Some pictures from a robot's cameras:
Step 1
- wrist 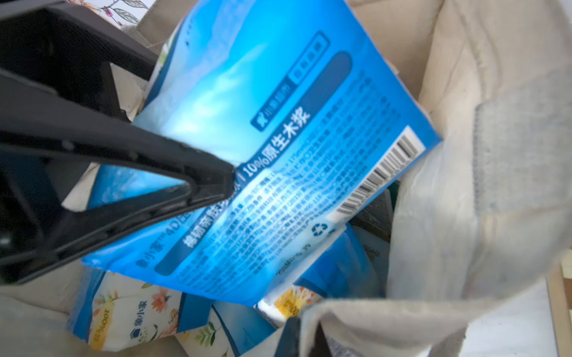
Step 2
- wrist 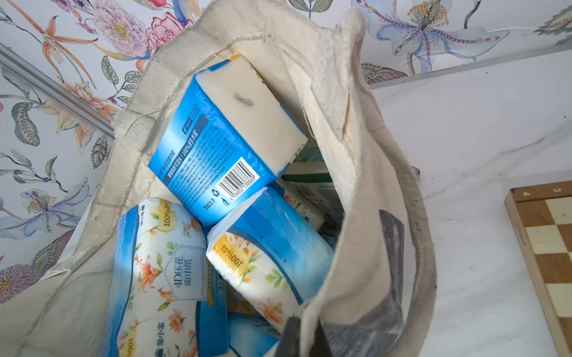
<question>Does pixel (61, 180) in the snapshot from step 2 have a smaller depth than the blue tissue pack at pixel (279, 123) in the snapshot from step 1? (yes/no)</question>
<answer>No</answer>
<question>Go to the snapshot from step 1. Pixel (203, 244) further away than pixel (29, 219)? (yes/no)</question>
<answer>Yes</answer>
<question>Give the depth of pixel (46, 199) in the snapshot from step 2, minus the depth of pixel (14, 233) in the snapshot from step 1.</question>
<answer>25.7 inches</answer>
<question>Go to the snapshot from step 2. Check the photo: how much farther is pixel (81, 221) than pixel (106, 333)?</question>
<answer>22.1 inches</answer>
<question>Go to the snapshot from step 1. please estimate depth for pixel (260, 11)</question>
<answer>3.1 inches</answer>
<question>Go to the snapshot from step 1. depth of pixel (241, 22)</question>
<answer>3.3 inches</answer>
